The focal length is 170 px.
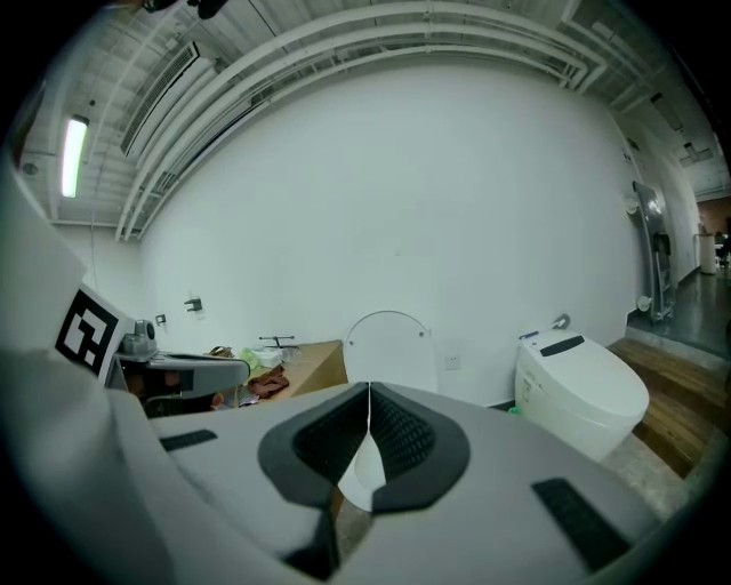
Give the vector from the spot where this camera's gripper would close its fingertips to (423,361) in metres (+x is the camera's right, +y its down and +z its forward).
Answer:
(0.218, 0.203, 0.516)

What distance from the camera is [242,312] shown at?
103.7cm

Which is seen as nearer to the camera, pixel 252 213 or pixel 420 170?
pixel 420 170

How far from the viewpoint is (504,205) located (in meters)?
0.702

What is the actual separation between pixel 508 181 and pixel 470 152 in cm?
26.2

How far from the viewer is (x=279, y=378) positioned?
1.807ft

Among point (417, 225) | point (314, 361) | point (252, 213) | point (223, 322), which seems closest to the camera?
point (314, 361)

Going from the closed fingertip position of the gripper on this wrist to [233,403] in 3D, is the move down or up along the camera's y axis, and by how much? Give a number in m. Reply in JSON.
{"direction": "down", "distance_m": 0.296}

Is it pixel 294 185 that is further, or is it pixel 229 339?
pixel 229 339

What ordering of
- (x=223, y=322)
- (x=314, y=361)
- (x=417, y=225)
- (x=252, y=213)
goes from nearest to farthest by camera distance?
(x=314, y=361) < (x=417, y=225) < (x=252, y=213) < (x=223, y=322)

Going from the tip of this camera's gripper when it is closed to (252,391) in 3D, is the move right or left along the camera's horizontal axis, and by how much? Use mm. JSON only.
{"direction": "left", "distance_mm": 400}

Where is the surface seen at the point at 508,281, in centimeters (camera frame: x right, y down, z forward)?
(72.1, -6.9, 74.0)

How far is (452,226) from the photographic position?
77.1 centimetres

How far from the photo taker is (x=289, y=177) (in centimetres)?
88.8

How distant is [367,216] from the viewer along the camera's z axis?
2.756ft

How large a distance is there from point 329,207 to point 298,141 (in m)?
0.575

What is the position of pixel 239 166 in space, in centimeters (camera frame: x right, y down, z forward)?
(-97.2, -97.3, 94.0)

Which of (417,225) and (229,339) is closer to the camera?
(417,225)

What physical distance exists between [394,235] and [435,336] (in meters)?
0.552

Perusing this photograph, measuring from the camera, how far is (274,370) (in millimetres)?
646

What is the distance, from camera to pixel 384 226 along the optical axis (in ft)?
2.727

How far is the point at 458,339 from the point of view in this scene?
82.1cm

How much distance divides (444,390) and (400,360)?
0.469 metres

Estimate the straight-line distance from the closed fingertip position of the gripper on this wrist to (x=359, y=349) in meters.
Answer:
0.595

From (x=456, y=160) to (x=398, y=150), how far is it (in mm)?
318

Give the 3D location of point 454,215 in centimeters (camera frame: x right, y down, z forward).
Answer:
(42.7, -39.6, 76.3)

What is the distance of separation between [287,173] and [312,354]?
1083 millimetres
